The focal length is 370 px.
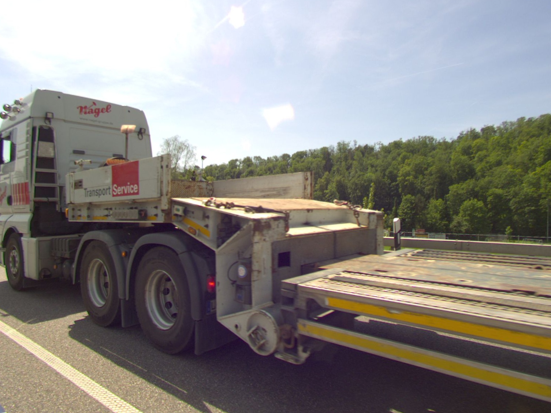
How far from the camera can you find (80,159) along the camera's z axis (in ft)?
17.5

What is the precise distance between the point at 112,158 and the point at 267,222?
4.02m

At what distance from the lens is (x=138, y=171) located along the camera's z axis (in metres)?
5.20

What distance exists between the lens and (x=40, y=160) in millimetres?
5504

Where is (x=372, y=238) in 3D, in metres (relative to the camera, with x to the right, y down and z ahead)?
(0.64, 0.20, 2.43)

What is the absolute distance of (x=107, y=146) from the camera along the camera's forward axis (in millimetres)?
5705

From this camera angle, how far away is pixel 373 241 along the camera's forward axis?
231 centimetres

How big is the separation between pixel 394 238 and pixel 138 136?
5206 millimetres

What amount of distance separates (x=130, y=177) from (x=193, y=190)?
3.27m

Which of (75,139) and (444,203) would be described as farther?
(75,139)

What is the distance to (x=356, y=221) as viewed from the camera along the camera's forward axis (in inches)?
98.5

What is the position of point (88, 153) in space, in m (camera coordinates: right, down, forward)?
(-2.77, -0.77, 5.28)

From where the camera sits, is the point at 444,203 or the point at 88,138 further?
the point at 88,138

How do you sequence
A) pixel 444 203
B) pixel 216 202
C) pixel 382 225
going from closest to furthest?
pixel 382 225, pixel 216 202, pixel 444 203

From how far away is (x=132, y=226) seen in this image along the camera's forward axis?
641 cm

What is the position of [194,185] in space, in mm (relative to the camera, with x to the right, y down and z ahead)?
(-715, -184, 3212)

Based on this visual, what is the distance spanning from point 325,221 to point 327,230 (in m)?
0.07

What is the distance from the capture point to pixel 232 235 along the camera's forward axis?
4054mm

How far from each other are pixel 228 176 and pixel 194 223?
0.63m

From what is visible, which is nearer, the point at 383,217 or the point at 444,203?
the point at 383,217

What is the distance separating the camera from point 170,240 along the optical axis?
19.2 feet

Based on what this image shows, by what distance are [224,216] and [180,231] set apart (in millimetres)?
1077

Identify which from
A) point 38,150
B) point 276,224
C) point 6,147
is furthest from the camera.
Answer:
point 6,147
